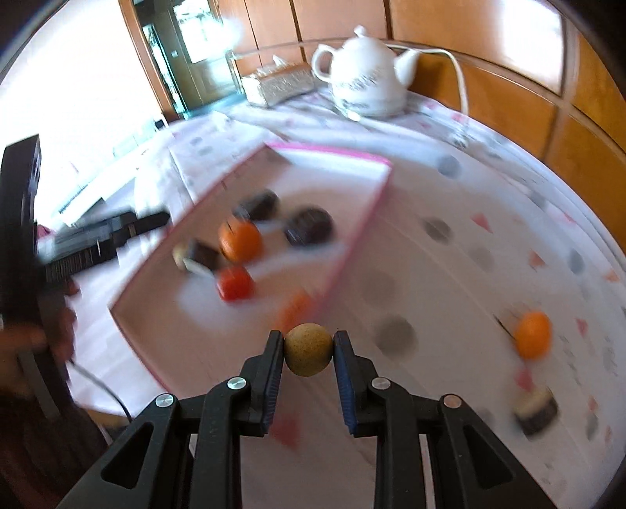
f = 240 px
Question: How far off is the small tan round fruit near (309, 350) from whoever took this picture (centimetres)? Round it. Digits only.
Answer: 11

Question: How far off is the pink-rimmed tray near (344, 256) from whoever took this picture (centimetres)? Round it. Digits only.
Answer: 18

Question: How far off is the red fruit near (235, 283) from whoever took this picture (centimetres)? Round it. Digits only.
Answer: 18

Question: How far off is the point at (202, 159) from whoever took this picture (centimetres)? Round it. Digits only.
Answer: 39

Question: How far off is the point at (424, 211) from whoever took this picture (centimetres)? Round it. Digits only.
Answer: 22

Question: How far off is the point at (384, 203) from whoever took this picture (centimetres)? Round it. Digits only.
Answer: 24

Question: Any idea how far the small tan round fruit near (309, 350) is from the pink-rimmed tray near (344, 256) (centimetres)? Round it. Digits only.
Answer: 9

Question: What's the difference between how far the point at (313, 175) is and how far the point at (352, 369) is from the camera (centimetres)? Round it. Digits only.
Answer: 20

